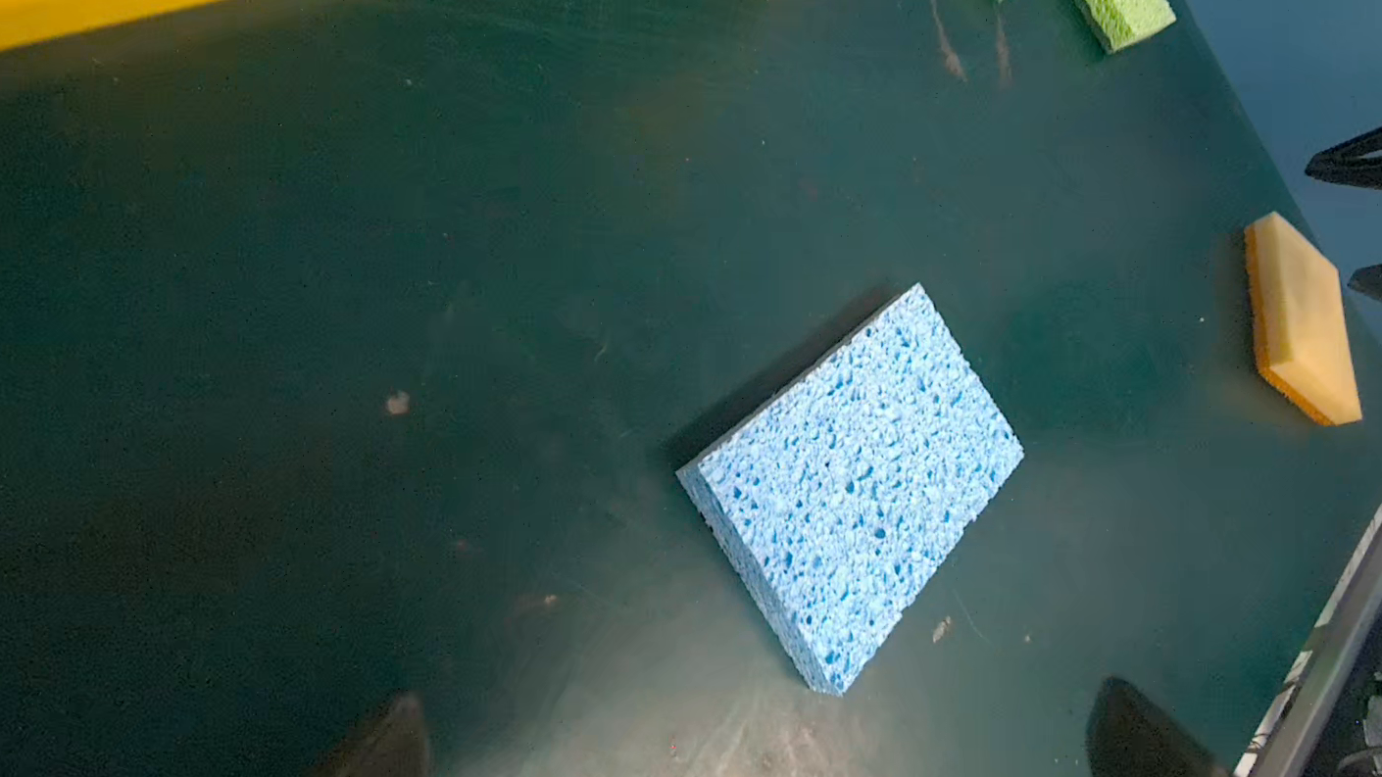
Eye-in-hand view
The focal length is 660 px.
<question>If the image is turned a quarter turn counterclockwise, does the yellow sponge at 1303,352 end up higher or lower than the holey blue sponge at 839,490?</question>
<answer>higher</answer>
<question>Is it accurate to tell a viewer of this photo that the holey blue sponge at 839,490 sits on the left side of the yellow sponge at 1303,352?</question>
<answer>yes</answer>
<question>With image rows numbered from the top starting at zero, is the row number of the holey blue sponge at 839,490 larger than that of the yellow sponge at 1303,352?</question>
<answer>yes</answer>
